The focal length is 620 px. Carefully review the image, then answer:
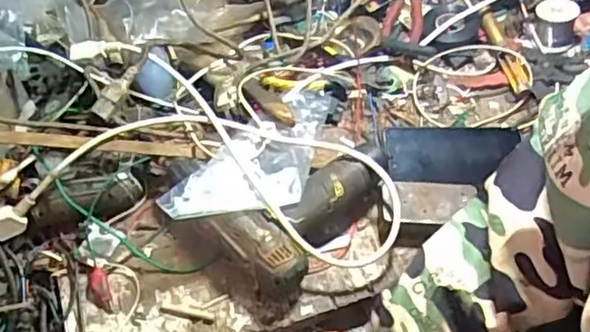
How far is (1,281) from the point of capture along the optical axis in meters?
0.639

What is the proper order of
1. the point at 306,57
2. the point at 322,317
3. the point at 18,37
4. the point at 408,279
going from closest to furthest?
the point at 408,279 < the point at 322,317 < the point at 18,37 < the point at 306,57

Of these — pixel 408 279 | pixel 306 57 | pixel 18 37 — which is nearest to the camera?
pixel 408 279

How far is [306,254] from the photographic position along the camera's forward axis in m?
0.606

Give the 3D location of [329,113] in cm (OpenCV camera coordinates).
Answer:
(4.0, -6.2, 73.6)

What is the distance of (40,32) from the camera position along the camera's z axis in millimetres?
807

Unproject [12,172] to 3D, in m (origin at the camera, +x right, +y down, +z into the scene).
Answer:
(-0.296, 0.007, 0.652)

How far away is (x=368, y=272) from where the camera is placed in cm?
63.5

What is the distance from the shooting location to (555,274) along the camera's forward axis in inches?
17.13

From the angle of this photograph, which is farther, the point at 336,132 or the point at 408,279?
the point at 336,132

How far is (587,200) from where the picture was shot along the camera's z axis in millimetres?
388

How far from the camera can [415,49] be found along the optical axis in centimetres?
79.8

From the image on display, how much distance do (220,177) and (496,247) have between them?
283mm

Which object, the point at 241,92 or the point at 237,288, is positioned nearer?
the point at 237,288

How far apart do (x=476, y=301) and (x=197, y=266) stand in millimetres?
295

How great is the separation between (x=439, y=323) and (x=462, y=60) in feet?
1.556

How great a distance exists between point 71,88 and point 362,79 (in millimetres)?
359

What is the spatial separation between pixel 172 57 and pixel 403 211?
38.4 centimetres

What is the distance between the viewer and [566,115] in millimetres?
402

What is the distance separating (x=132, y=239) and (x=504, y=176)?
0.380m

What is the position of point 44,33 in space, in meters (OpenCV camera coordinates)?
(-0.325, -0.173, 0.810)

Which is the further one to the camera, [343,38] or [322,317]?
[343,38]

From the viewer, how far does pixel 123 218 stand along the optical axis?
0.662 meters
